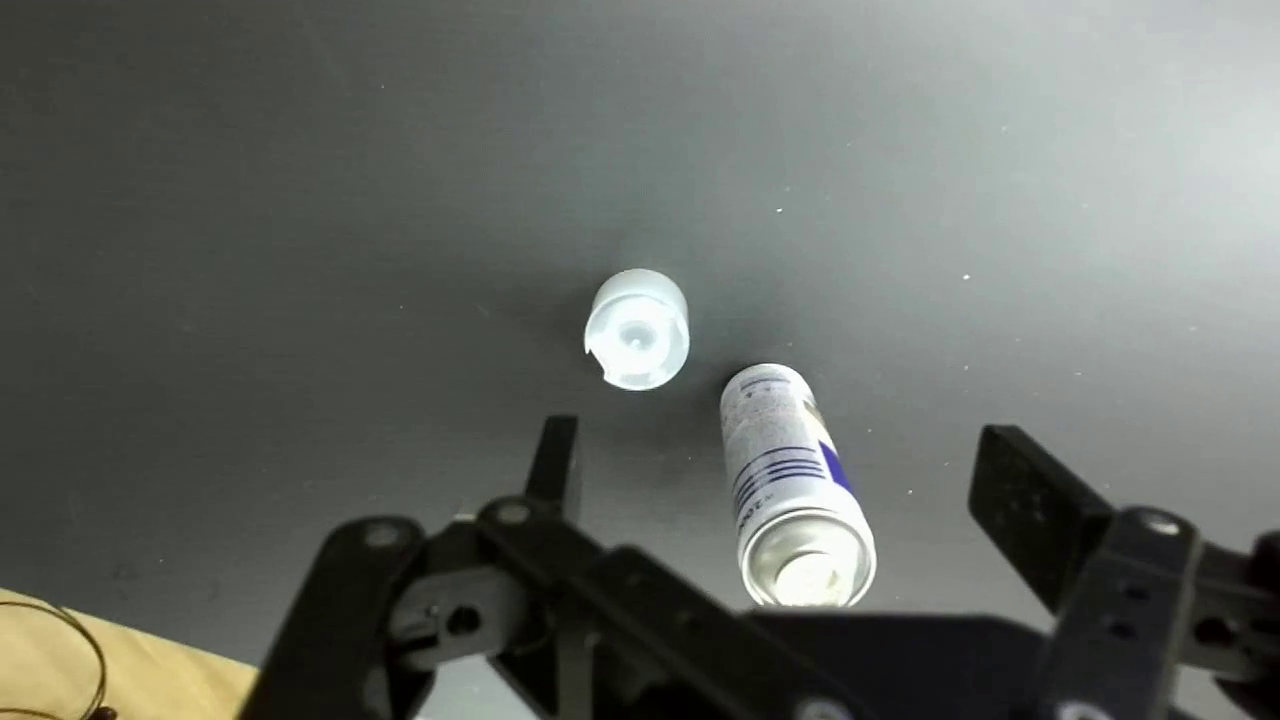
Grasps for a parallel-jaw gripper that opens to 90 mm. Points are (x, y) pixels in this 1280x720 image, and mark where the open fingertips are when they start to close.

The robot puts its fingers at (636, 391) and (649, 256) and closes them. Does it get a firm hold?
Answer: Yes

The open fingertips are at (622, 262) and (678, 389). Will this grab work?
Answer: No

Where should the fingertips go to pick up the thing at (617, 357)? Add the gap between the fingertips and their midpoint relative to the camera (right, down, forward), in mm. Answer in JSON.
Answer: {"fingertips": [[641, 392], [644, 254]], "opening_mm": 88, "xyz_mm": [-1, -23, 443]}

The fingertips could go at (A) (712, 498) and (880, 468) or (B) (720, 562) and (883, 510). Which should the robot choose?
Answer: B

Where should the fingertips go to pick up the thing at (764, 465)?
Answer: [[711, 545], [893, 520]]

